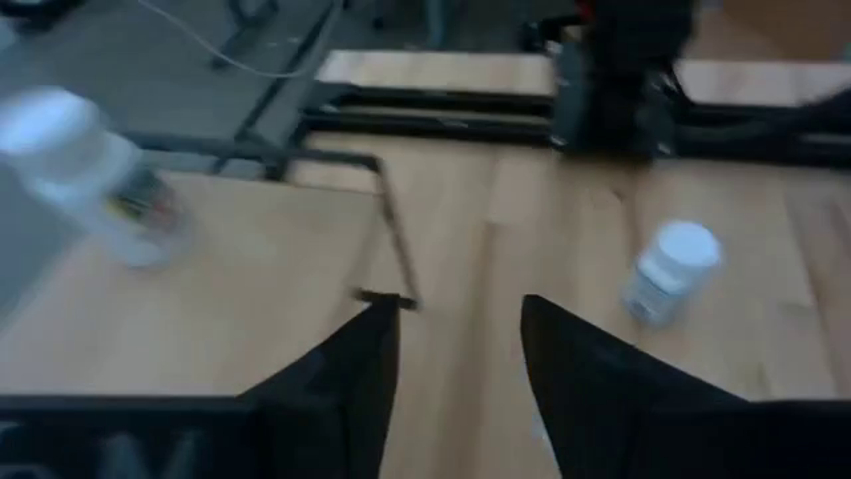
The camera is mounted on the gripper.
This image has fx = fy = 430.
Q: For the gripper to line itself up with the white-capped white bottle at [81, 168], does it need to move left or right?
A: left
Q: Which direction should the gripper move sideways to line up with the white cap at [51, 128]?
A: left
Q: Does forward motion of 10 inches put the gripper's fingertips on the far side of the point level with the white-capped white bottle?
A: Yes
